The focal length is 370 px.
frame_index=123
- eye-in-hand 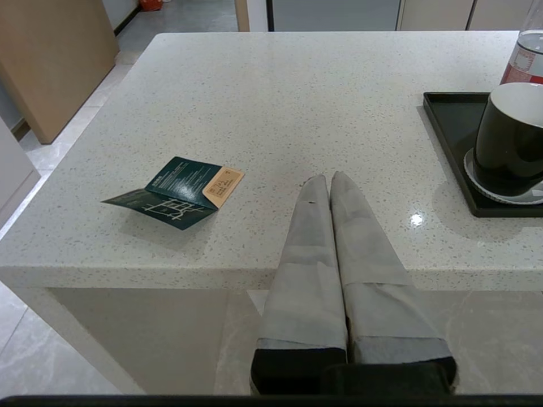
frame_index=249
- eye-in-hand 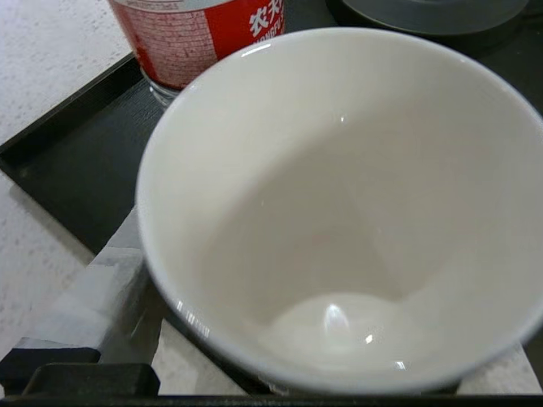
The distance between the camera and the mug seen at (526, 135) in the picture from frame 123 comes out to 32.7 centimetres.
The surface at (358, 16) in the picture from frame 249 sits 24.8 centimetres from the camera.
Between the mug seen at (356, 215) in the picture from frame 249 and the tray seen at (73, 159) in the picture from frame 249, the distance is 17.6 centimetres.
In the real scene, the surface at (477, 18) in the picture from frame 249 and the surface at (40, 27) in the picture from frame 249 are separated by 33.4 centimetres, point to point.
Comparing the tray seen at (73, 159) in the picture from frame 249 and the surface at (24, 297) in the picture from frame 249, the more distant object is the tray seen at (73, 159) in the picture from frame 249.
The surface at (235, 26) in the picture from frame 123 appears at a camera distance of 341.5 centimetres.
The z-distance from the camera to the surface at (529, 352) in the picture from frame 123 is 105.8 centimetres.
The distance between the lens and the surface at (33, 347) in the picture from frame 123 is 122.6 centimetres.
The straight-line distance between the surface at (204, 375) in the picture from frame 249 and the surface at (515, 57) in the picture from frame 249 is 26.9 centimetres.
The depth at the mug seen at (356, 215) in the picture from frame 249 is 14.7 centimetres.
